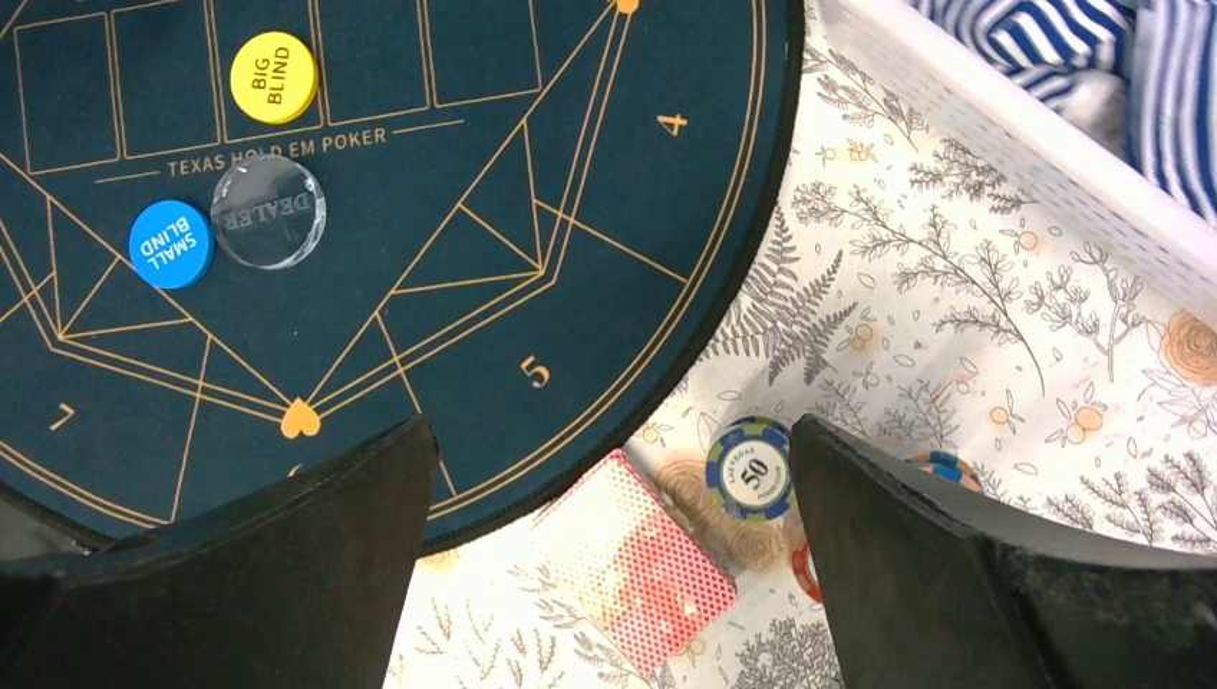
Query: Estimate the camera's range to the blue small-blind disc at (171, 244). In cm, please. A rough figure will do. Tell me briefly.
Result: 35 cm or so.
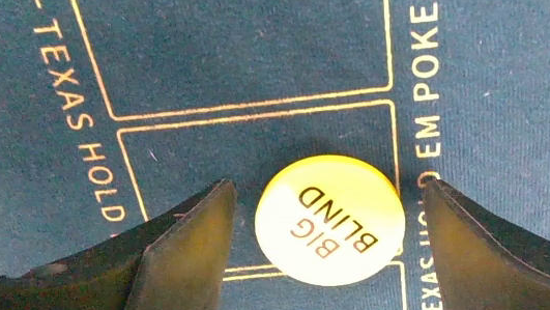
Query: Estimate the camera's range to the yellow disc. In cm, please. A rough figure will do. Tell me briefly.
Result: 14 cm or so.
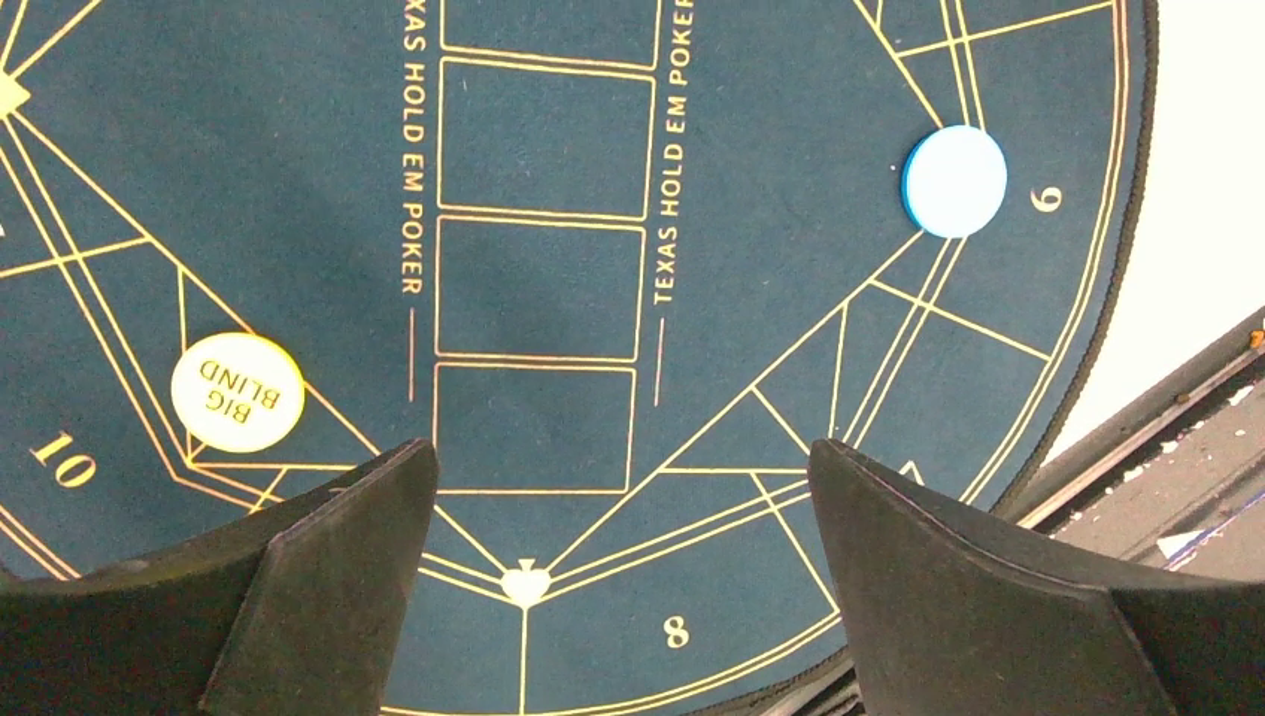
Query: Estimate the camera's range to the blue small-blind disc at (955, 167). In cm, please. A rough figure will do. Tell me briefly.
Result: 29 cm or so.
